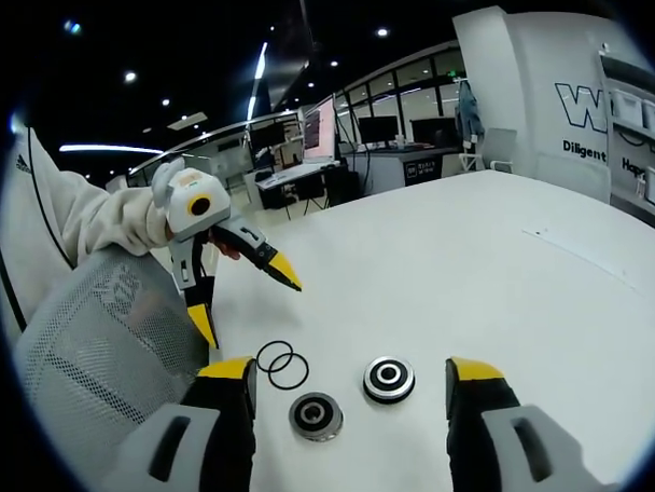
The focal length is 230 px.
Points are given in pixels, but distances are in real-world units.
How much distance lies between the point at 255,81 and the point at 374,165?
10.061 feet

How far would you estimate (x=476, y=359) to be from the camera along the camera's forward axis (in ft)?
0.52

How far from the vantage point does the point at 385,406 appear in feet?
0.49

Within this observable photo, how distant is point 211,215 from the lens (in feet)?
0.76

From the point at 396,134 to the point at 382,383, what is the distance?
2.94 metres

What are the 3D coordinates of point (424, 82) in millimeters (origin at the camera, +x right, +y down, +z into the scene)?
(1588, -2819, 2900)

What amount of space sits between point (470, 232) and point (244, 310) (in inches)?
16.34

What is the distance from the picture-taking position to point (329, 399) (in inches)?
5.92

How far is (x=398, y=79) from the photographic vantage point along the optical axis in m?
3.36

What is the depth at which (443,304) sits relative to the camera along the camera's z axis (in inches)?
9.28

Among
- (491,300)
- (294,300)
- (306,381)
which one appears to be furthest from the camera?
(294,300)

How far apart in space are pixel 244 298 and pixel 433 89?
4.11 metres

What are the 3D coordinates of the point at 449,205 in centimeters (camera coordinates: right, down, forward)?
(30.5, -10.4, 50.9)

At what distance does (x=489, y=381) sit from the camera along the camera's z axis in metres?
0.09

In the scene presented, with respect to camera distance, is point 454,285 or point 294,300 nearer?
point 454,285

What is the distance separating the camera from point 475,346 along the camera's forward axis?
0.17 m

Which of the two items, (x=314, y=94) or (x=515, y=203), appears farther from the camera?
(x=314, y=94)

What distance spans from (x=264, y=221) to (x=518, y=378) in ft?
11.22

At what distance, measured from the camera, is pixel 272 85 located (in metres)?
0.79

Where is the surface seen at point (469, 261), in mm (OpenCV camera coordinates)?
(211, 22, 295)

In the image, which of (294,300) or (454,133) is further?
(454,133)

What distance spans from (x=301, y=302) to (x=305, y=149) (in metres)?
0.83

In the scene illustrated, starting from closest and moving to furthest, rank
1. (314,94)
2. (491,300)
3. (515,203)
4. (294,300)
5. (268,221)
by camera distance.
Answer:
(491,300) < (294,300) < (515,203) < (268,221) < (314,94)
